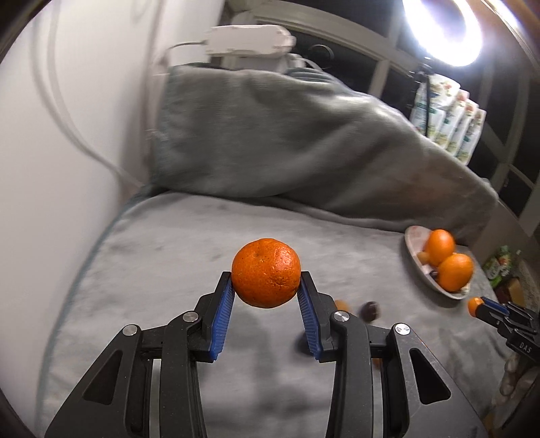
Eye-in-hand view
| the grey blanket located at <308, 140>/the tangerine located at <265, 271> farther from lens | The grey blanket |
| width of the tangerine located at <265, 271> | 4 centimeters |
| estimated 3D distance, the grey blanket located at <308, 140> to the tangerine located at <265, 271> | 22 centimeters |
